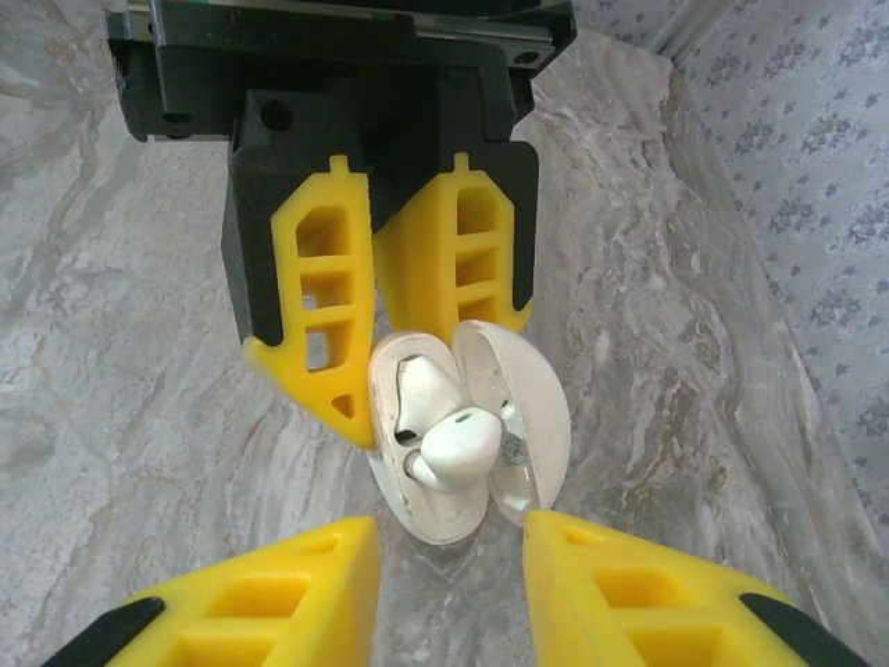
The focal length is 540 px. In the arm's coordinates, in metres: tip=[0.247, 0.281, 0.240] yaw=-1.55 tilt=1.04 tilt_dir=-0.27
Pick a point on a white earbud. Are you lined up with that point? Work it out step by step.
White earbud: pixel (459, 452)
Going straight down, the gripper lands at: (261, 604)
Error right in the image ≈ 0.002 m
Error up in the image ≈ 0.016 m
Image right, in the arm's axes = (cos(yaw), sin(yaw)) = (cos(-1.55), sin(-1.55)) = (0.021, -1.000)
Image up, in the arm's axes = (-sin(yaw), cos(yaw)) = (1.000, 0.021)
Move = error right · image right + error up · image up = 0.002 · (0.021, -1.000) + 0.016 · (1.000, 0.021) = (0.016, -0.002) m
Target = tip + move = (0.247, 0.281) + (0.016, -0.002) = (0.263, 0.279) m
Distance to move = √(0.016² + (-0.002)²) = 0.016 m
Lined up (within 0.02 m)? 0.016 < 0.02, so yes
